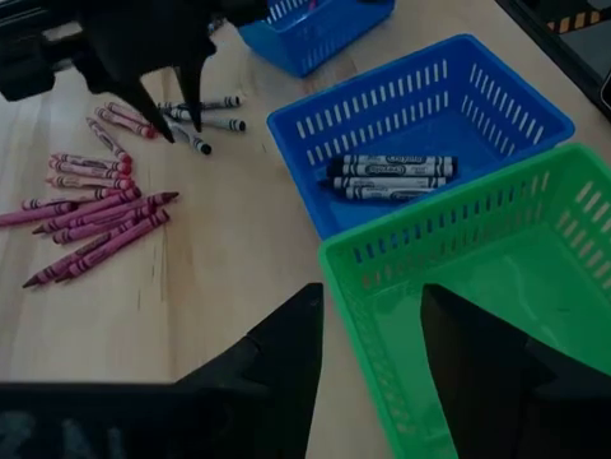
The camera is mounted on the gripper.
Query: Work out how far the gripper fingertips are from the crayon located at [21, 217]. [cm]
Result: ~35.9 centimetres
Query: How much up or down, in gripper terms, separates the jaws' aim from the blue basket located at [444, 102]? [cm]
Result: up by 4.2 centimetres
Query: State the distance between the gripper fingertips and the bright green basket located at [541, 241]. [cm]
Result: ~18.0 centimetres
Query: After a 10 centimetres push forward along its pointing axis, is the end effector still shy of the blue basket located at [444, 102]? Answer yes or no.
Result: yes
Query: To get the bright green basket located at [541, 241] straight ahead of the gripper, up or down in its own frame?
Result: down
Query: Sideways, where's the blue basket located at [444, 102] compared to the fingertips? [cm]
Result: right by 6.9 centimetres
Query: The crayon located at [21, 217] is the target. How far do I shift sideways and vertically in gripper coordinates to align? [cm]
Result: left by 27.5 centimetres, then down by 4.8 centimetres
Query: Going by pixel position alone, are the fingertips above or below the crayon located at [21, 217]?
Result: below
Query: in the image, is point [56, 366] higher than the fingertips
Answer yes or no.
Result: no
